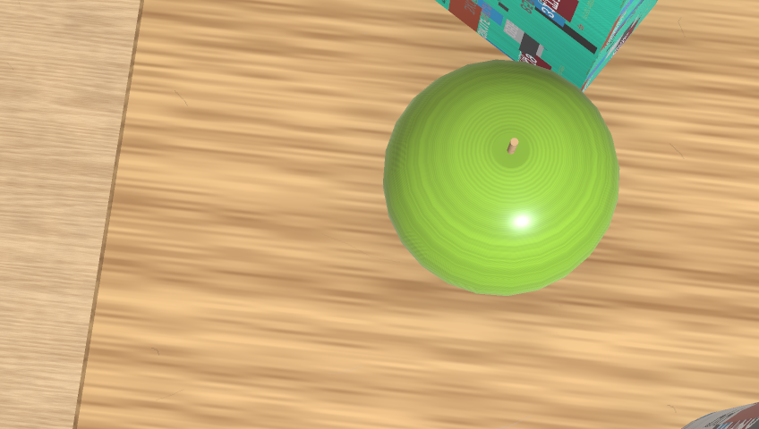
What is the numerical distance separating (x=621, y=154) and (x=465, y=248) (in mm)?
99

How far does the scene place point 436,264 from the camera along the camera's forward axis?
0.427m

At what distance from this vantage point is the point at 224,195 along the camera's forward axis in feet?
1.573

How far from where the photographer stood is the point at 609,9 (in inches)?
15.50

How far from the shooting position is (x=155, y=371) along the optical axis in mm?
466

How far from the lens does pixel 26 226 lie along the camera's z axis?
1.282 meters

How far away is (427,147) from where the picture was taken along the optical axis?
0.415 metres

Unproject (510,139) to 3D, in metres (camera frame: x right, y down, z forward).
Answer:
(0.041, -0.023, 0.407)

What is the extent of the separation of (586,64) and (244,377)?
164 mm

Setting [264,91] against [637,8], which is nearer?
[637,8]

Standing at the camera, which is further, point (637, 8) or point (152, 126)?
point (152, 126)

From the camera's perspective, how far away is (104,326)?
1.539ft

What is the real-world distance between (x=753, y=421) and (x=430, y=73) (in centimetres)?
19.2

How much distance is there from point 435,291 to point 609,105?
0.096 meters

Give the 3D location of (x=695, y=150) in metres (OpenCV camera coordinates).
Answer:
(0.118, -0.024, 0.483)

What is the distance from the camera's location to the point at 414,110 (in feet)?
1.404

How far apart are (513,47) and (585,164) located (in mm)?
82

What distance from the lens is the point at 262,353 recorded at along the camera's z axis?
467mm

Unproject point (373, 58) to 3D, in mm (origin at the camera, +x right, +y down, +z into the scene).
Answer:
(-2, -59, 490)
